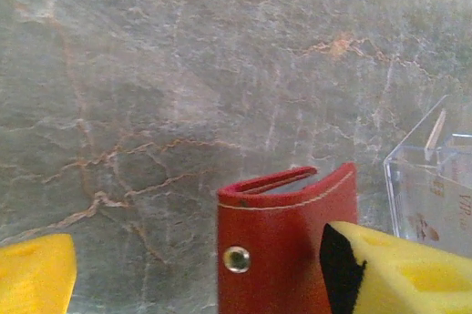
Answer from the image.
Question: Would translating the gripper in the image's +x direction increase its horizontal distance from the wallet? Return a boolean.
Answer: false

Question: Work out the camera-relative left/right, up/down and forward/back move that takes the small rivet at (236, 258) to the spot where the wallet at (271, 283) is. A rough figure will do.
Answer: 9 mm to the right, 6 mm down, 0 mm forward

